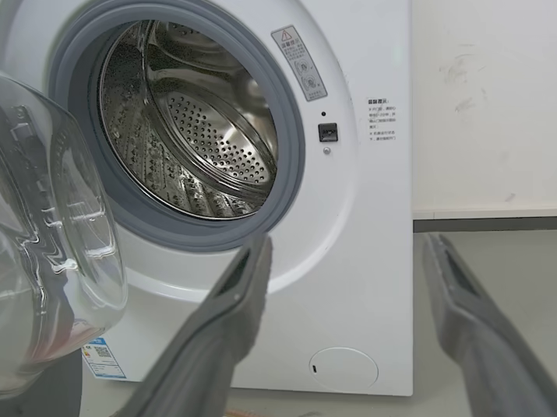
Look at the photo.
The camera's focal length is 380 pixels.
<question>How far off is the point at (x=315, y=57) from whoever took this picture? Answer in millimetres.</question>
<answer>425 mm</answer>
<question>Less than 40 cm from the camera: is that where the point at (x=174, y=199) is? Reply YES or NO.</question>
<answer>NO</answer>
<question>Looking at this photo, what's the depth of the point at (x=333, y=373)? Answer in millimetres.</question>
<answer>625 mm</answer>
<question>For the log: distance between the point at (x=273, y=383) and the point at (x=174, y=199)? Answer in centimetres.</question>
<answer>42.0 cm</answer>
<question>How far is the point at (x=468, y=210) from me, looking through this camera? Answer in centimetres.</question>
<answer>102.3 cm</answer>
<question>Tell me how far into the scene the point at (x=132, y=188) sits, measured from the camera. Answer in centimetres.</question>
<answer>64.6 cm</answer>
